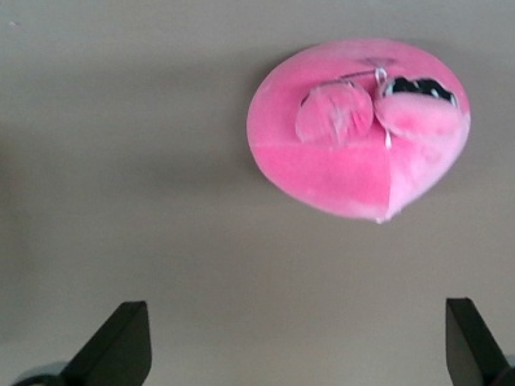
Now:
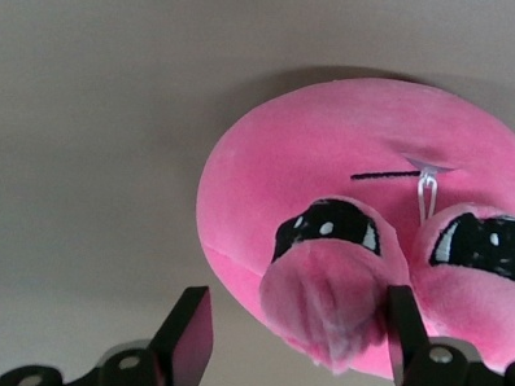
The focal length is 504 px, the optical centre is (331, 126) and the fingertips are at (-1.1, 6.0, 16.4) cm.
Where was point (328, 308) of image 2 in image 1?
[331, 108]
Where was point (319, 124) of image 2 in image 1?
[317, 58]
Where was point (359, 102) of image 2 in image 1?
[339, 47]
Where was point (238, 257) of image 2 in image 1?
[279, 140]
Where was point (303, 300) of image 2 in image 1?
[317, 112]
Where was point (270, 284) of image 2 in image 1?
[299, 116]
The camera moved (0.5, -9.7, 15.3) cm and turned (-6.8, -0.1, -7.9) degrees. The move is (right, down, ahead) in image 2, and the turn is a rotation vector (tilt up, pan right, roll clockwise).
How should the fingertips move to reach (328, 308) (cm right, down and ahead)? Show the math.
Match in image 1: (331, 108)
Lens distortion: small
With the camera's turn undone = (331, 108) rotated by (6.8, 0.1, 7.9) degrees = (339, 48)
Disparity in y = 48 - 308 = -260 px
Pixels from centre = 48 - 126 = -78 px
Depth = (focal length * move down - pixels from centre * move ahead) / disparity = (504 * (-9.7) - (-78) * 15.3) / (-260) = (-4888.8 - (-1193.4)) / (-260) = -3695.4 / (-260) = 14.2 cm
Right of the camera = (x - centre x) * depth / focal length = (328 - 331) * 14.2 / 504 = -0.1 cm
Down from the camera = (y - centre y) * depth / focal length = (308 - 126) * 14.2 / 504 = 5.1 cm
From the fingertips = (right, down, depth) - fingertips = (-0.1, 5.1, 14.2) - (-1.1, 6.0, 16.4) = (1.0, -0.9, -2.2) cm
Would the fingertips close on that exact spot? maybe
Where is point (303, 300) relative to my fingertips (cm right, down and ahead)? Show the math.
Match in image 1: (317, 112)
Lens distortion: small
With the camera's turn undone = (317, 112) rotated by (6.8, 0.1, 7.9) degrees = (324, 50)
Disparity in y = 50 - 300 = -250 px
Pixels from centre = 50 - 126 = -76 px
Depth = (focal length * move down - pixels from centre * move ahead) / disparity = (504 * (-9.7) - (-76) * 15.3) / (-250) = (-4888.8 - (-1162.8)) / (-250) = -3726 / (-250) = 14.9 cm
Right of the camera = (x - centre x) * depth / focal length = (303 - 331) * 14.9 / 504 = -0.8 cm
Down from the camera = (y - centre y) * depth / focal length = (300 - 126) * 14.9 / 504 = 5.1 cm
From the fingertips = (right, down, depth) - fingertips = (-0.8, 5.1, 14.9) - (-1.1, 6.0, 16.4) = (0.3, -0.9, -1.5) cm
Would the fingertips close on that exact spot? yes
